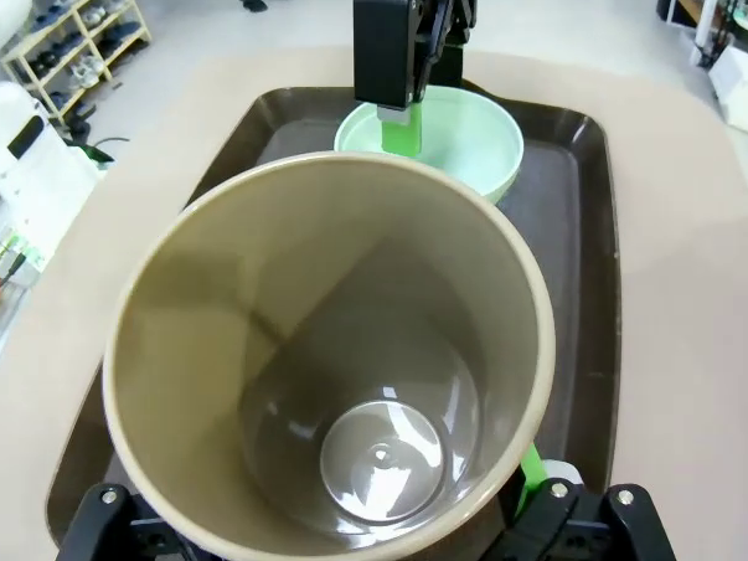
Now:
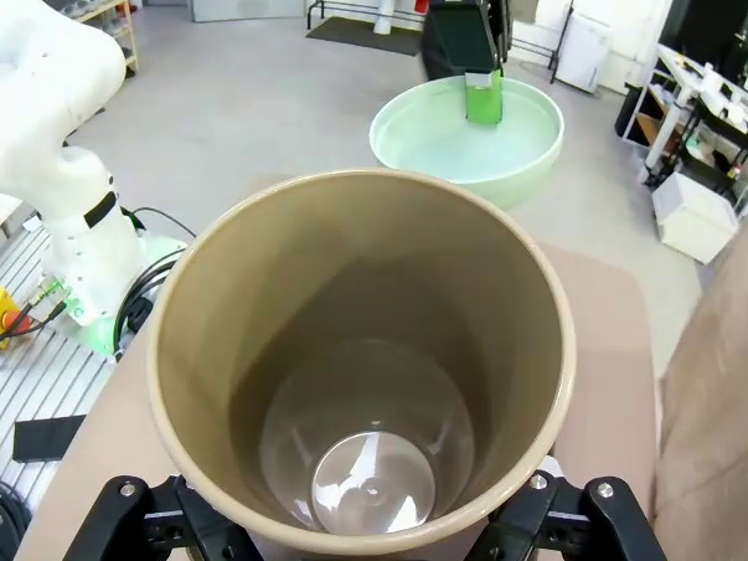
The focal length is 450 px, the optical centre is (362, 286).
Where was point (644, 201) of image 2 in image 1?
[701, 82]
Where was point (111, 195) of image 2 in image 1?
[35, 119]
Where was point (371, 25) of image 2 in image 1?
out of view
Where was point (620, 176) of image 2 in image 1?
[671, 60]
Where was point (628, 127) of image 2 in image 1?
[670, 9]
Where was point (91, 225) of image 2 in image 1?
[18, 156]
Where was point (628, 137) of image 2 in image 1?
[672, 20]
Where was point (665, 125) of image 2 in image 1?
[707, 0]
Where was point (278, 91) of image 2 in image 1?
[294, 27]
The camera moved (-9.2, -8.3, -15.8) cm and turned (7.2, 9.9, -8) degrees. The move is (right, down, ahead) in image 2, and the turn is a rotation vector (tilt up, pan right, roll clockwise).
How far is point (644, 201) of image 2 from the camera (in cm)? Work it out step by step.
Same point in image 1: (701, 82)
Lens distortion: too large to triangulate
Estimated depth: about 214.6 cm
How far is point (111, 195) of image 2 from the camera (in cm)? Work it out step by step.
Same point in image 1: (35, 119)
Lens distortion: too large to triangulate
Estimated depth: about 52.2 cm
